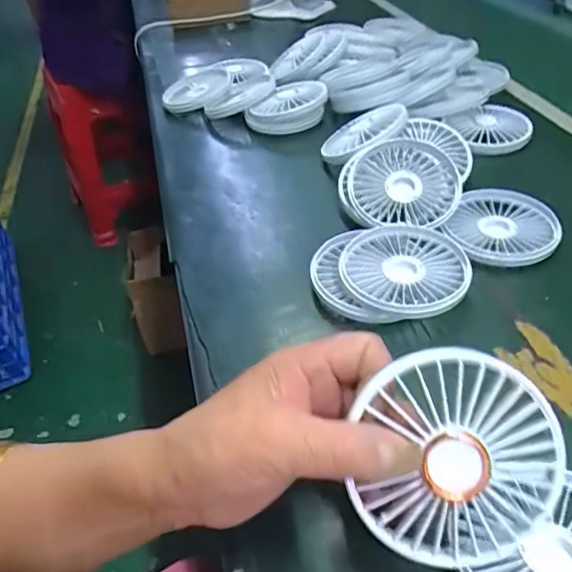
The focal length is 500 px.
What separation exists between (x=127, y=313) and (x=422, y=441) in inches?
47.95

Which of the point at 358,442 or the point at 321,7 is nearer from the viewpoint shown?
the point at 358,442

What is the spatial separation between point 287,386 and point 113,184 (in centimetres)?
145.2

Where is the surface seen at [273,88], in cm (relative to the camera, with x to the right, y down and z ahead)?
(-1.5, -22.9, 58.5)

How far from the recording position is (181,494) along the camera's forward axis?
8.39 inches

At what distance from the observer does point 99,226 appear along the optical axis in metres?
1.707

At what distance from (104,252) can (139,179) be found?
25.0 centimetres

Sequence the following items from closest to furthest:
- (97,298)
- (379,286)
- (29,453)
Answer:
(29,453)
(379,286)
(97,298)

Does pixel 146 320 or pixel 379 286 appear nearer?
pixel 379 286

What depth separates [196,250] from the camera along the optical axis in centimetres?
42.0

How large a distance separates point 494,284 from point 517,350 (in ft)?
0.193

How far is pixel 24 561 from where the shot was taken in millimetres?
256

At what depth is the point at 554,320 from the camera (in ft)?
1.131

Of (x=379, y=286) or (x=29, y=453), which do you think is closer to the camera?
(x=29, y=453)

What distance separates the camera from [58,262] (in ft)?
5.192

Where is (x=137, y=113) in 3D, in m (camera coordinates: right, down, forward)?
(-0.362, -0.422, 1.232)

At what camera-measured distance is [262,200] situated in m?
0.470

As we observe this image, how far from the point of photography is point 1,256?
4.286 feet

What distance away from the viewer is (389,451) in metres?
0.196

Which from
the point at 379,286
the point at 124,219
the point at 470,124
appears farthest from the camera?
the point at 124,219

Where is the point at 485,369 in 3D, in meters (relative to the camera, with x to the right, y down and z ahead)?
(0.081, 0.034, 0.206)

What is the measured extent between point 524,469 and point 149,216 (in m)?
1.392

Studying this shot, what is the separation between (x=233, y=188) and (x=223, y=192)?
11 millimetres
